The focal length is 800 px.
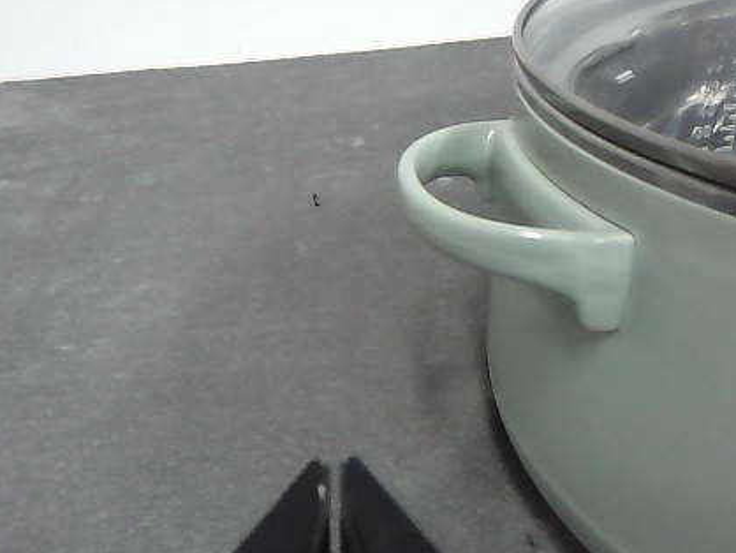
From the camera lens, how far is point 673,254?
0.16m

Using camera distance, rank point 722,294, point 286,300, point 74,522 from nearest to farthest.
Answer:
point 722,294, point 74,522, point 286,300

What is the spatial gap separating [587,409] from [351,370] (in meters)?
0.15

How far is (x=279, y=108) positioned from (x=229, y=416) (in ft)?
1.17

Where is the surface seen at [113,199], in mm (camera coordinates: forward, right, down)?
(498, -159, -48)

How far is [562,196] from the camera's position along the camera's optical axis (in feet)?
0.62

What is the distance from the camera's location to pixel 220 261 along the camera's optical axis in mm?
425

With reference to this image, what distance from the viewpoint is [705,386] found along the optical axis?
17.1cm

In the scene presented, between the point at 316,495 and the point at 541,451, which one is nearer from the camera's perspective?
the point at 316,495

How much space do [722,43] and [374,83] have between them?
383mm

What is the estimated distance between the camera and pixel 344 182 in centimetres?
49.8

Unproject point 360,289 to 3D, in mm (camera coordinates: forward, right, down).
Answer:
(392, -4, 7)

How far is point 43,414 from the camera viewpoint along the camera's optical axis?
32.7 cm

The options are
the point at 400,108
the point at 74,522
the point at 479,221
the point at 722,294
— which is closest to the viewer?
the point at 722,294

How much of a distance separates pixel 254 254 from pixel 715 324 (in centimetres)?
29.7

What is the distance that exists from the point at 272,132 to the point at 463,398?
0.32 meters

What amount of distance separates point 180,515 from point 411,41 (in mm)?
546

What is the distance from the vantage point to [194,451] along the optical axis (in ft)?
1.00

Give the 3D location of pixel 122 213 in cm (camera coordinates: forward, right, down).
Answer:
(48.2, -14.9, -3.8)

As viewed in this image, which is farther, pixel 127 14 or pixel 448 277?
pixel 127 14

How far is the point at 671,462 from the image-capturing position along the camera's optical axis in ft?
0.61

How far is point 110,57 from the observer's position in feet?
2.34

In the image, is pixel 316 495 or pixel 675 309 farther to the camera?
pixel 675 309
